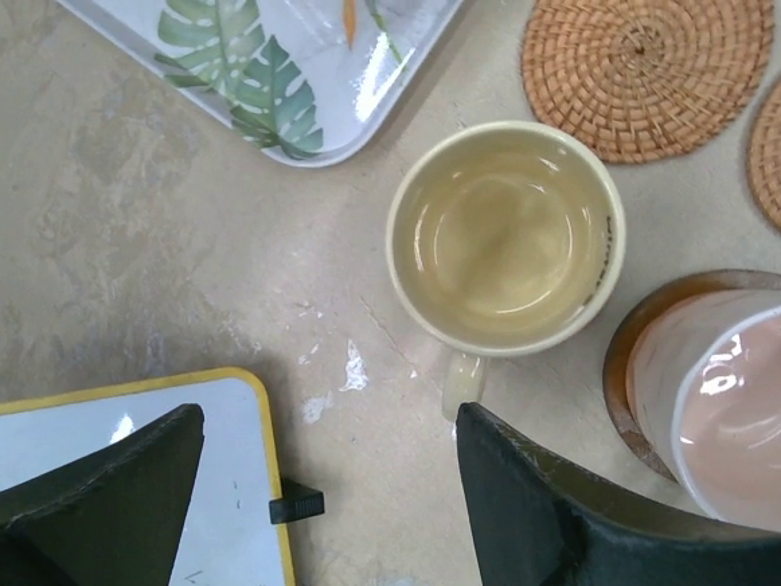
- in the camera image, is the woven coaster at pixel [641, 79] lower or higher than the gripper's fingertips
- The woven coaster at pixel [641, 79] is higher in the camera image.
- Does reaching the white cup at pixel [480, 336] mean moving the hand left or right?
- I'm going with right.
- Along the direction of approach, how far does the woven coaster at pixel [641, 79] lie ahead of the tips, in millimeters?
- Around 170 millimeters forward.
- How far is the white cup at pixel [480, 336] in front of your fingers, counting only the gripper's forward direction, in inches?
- Close to 2 inches.
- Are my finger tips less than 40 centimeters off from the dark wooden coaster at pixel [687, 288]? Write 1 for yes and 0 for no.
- 1
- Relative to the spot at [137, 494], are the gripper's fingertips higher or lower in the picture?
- The gripper's fingertips are higher in the picture.
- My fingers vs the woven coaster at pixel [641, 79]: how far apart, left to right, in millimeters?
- About 144 millimeters to the right, I think.
